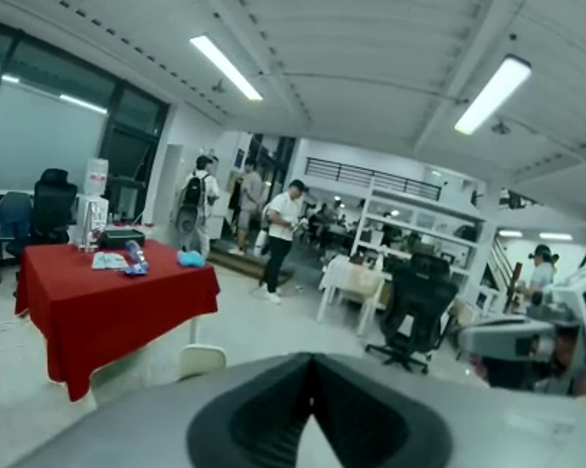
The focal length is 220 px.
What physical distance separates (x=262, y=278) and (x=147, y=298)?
2375 millimetres

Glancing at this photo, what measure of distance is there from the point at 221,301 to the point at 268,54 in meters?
2.94

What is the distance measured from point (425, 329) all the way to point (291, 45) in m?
3.04

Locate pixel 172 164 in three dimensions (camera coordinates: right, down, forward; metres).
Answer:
(-2.011, -1.158, 3.324)

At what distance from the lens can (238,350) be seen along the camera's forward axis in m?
1.66

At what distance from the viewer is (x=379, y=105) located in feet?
8.84

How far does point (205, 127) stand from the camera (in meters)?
4.08

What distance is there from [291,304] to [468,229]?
9.814 ft

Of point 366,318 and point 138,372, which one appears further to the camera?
point 366,318

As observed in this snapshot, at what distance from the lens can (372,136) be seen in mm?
3592

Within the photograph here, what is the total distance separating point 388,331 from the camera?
5.346 ft

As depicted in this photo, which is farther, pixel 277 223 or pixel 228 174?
pixel 228 174

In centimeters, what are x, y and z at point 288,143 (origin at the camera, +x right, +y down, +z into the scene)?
(-12.7, -234.4, 540.5)

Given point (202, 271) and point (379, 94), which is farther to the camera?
point (379, 94)

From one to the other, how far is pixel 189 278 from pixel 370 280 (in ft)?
6.31

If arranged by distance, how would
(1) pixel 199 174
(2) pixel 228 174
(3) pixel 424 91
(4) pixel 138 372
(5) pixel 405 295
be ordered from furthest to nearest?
1. (2) pixel 228 174
2. (1) pixel 199 174
3. (3) pixel 424 91
4. (5) pixel 405 295
5. (4) pixel 138 372

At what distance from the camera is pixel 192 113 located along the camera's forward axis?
3.65 m

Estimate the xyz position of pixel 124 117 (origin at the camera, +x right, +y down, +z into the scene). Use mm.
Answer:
(-2686, -1872, 2788)

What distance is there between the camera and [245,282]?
3.35 meters

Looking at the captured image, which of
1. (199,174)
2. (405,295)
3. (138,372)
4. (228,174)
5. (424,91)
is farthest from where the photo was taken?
(228,174)

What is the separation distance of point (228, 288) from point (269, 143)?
13.194ft

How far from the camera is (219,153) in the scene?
4717 millimetres

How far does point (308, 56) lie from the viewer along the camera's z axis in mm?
2075
